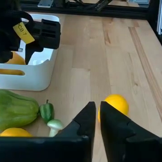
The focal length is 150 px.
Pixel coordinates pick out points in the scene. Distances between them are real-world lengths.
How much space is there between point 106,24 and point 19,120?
449mm

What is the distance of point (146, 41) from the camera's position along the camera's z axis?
18.51 inches

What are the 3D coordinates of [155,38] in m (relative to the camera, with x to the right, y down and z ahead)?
(0.253, -0.142, 0.484)

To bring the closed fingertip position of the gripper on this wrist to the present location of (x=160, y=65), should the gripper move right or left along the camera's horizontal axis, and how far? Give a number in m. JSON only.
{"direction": "right", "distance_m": 0.204}

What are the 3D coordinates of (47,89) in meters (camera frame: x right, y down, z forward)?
(-0.073, 0.018, 0.321)

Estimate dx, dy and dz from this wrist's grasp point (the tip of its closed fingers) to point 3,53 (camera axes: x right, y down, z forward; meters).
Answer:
(-0.112, -0.056, 0.079)

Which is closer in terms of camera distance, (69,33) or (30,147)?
(30,147)

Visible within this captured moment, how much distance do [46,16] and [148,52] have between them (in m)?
0.304

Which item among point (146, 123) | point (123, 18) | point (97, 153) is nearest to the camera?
point (97, 153)

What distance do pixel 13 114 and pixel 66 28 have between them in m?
0.361

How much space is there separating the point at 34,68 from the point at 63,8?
0.402 metres

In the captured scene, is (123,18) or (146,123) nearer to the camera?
(146,123)

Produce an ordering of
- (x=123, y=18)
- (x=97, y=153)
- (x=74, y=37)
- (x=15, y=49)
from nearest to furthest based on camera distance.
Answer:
(x=15, y=49), (x=97, y=153), (x=74, y=37), (x=123, y=18)

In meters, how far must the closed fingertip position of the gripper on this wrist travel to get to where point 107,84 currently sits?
0.233

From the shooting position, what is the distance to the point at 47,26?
0.235 m

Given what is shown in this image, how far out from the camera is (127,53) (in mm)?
420

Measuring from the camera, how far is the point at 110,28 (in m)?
0.514

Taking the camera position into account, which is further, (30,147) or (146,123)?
(146,123)

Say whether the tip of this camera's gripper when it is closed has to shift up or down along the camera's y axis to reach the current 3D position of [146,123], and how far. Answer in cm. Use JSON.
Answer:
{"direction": "down", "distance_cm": 6.2}

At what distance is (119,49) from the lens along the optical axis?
43.2 cm

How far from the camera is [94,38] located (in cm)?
46.6

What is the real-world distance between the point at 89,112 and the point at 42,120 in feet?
0.681

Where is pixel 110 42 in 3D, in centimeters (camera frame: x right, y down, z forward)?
(9.1, -12.0, 45.4)

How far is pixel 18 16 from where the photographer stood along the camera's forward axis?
0.189 meters

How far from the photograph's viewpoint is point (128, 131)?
0.206ft

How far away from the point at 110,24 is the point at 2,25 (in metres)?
0.430

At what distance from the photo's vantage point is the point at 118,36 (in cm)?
48.1
